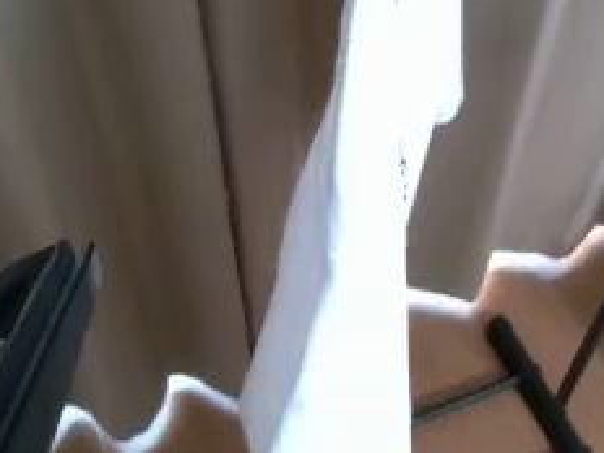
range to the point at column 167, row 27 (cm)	82
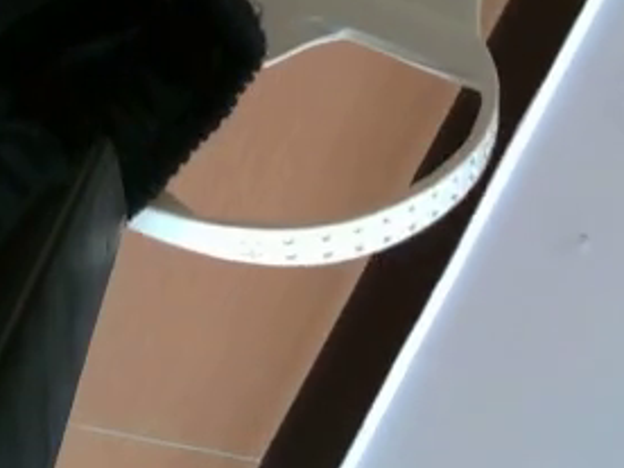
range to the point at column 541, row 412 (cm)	61
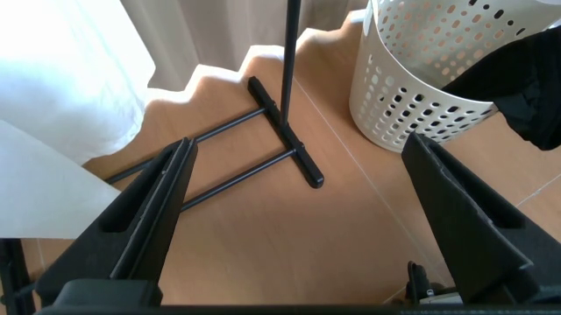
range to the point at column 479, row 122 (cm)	62
